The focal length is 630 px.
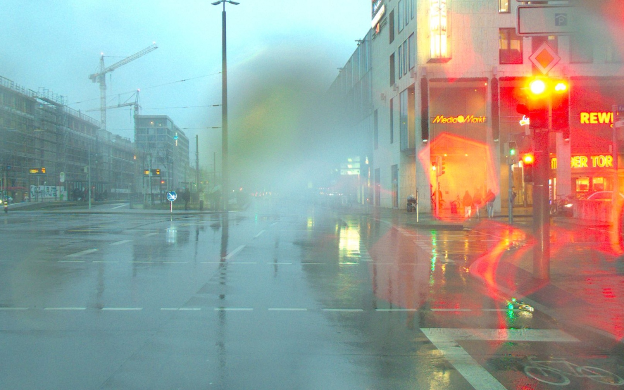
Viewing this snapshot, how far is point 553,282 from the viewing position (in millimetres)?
10396

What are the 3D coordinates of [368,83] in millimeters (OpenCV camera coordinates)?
(5009, -9515, 56174)

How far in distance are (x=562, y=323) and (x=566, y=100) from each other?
4162cm

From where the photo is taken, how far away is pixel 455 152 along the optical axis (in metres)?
49.1

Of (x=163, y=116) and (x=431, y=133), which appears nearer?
(x=163, y=116)

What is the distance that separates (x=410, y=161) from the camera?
51.3 meters

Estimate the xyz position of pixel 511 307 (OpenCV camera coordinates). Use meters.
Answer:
(2.64, 1.42, 8.34)

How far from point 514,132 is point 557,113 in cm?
3808

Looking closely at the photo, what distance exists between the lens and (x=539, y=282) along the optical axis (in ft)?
34.2

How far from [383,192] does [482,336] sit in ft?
170

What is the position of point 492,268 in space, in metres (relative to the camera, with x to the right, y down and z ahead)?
(3.42, 1.32, 11.96)

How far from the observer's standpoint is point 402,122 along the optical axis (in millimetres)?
56125

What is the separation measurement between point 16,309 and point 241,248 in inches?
327

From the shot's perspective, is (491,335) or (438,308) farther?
(438,308)

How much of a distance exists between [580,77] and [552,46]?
126 ft

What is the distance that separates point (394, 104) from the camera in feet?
184

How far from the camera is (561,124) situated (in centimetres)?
4558

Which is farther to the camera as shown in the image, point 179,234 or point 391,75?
point 391,75

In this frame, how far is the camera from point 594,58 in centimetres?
4552

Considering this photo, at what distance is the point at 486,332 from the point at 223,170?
3978cm

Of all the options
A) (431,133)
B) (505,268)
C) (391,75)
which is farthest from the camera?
(391,75)

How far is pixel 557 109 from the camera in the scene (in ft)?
151

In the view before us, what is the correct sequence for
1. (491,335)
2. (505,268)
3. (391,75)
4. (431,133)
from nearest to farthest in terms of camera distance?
(491,335) → (505,268) → (431,133) → (391,75)
